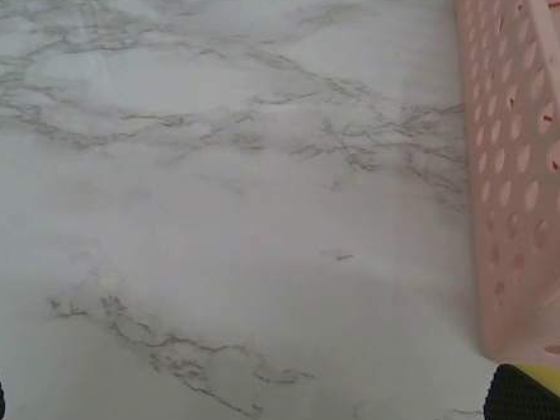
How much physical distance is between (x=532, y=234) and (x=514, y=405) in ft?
0.214

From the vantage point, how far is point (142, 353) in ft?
0.538

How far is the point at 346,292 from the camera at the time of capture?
0.184m

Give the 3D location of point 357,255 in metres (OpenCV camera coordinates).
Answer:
(0.030, 0.018, 0.195)

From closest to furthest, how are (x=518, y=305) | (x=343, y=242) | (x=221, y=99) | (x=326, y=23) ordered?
(x=518, y=305)
(x=343, y=242)
(x=221, y=99)
(x=326, y=23)

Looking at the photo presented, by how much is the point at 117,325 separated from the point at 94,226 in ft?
0.153

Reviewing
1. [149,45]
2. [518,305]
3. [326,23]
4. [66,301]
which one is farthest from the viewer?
[326,23]

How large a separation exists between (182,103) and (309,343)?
13.8 cm

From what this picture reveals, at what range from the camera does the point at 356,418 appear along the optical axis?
15.6cm

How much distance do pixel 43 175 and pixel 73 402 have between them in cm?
10.5

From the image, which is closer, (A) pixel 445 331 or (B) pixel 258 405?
(B) pixel 258 405

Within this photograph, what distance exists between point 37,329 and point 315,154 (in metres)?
0.137

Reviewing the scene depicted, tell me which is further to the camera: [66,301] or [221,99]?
[221,99]

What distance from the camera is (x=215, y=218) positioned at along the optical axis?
0.663ft

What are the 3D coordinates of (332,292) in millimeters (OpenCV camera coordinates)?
(19, 31, 184)

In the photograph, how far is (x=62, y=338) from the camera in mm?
165

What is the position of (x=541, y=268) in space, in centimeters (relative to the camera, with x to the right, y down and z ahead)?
(6.7, 1.5, 13.3)

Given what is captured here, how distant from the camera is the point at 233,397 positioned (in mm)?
157

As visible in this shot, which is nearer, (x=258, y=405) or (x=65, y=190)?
(x=258, y=405)

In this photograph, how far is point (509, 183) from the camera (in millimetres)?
165

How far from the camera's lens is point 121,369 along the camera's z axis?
160 mm

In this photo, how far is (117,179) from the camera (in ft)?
0.696

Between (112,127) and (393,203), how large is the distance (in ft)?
0.439
